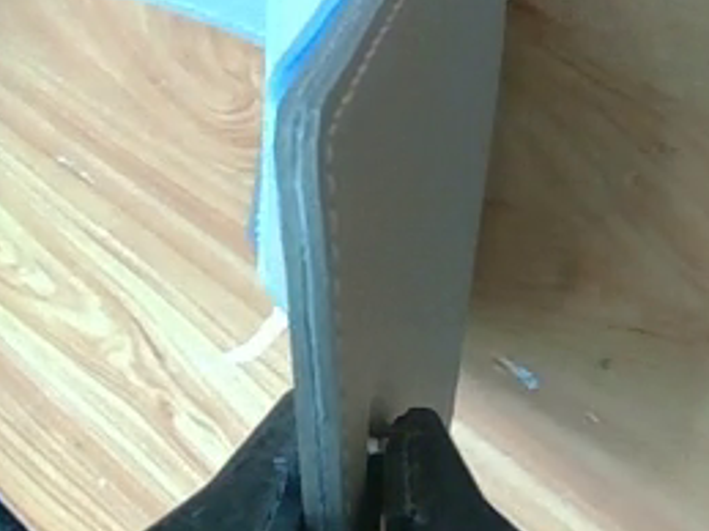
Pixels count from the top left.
- In terms of distance to the camera, which is greater: pixel (658, 99) or pixel (31, 184)?
(A) pixel (31, 184)
(B) pixel (658, 99)
- (A)
- Which has the larger depth value, pixel (633, 182) or pixel (12, 420)?
(A) pixel (12, 420)
(B) pixel (633, 182)
- (A)
- What's the distance from my viewpoint to pixel (620, 428)?
(A) 2.8 inches
(B) 7.9 inches
(C) 4.7 inches
- (B)
- what depth is pixel (609, 507) at
(A) 5.3 inches
(B) 3.4 inches
(C) 8.0 inches
- (C)
- So how far away from us is pixel (562, 357) in this picture?
(A) 8.1 inches
(B) 62.0 inches
(C) 16.0 inches
(D) 31.5 inches
- (A)
- how far is it pixel (12, 420) to pixel (633, 182)
(A) 37.7 inches
(B) 4.3 inches
(C) 8.8 inches
(D) 18.2 inches
- (C)
